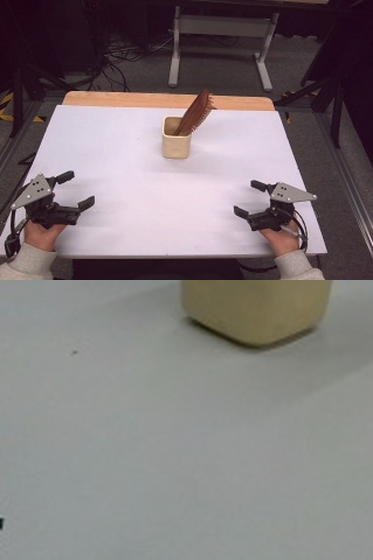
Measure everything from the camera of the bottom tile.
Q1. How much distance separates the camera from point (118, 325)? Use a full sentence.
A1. Point (118, 325) sits 14.7 inches from the camera.

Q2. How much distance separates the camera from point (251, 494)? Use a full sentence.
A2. Point (251, 494) sits 9.0 inches from the camera.

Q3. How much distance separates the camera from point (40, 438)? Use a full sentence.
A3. Point (40, 438) sits 10.3 inches from the camera.

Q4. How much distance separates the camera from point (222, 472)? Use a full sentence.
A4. Point (222, 472) sits 9.5 inches from the camera.

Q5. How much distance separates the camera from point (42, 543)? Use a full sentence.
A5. Point (42, 543) sits 8.0 inches from the camera.

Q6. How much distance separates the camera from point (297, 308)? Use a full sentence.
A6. Point (297, 308) sits 13.4 inches from the camera.

